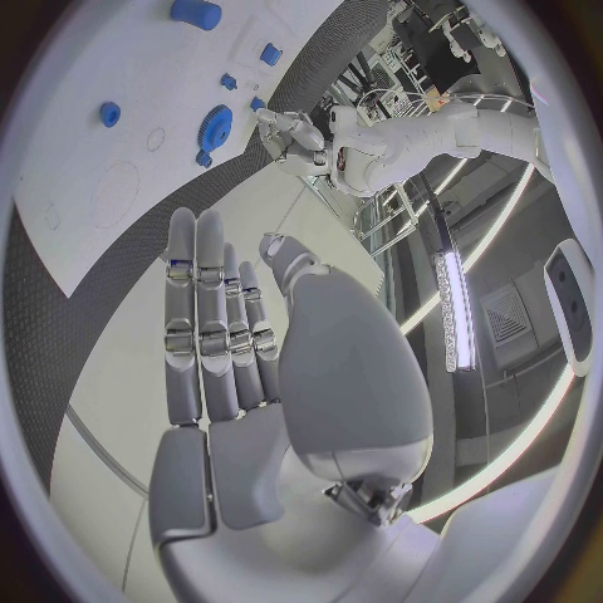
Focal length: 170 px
1. Pick the nearer of pixel 200,201 and pixel 261,179.
pixel 200,201
2. Distance of pixel 410,327 from the lens in meters? Round it. Digits only.
1.4
3. Depth estimate for pixel 299,204, please. I need it in meters. Round it. Digits only.
1.3
4. Could you estimate how far pixel 342,246 is from the camera in meters? Round it. Digits only.
1.3
5. How far does the camera sit from pixel 436,401 in meters? Round it. Digits only.
1.6
6. Less than 0.11 m between the lens and pixel 156,190? (Y/N)
N
7. How far are pixel 410,327 and pixel 342,246 from each other in meters? Round it. Digits only.
0.9
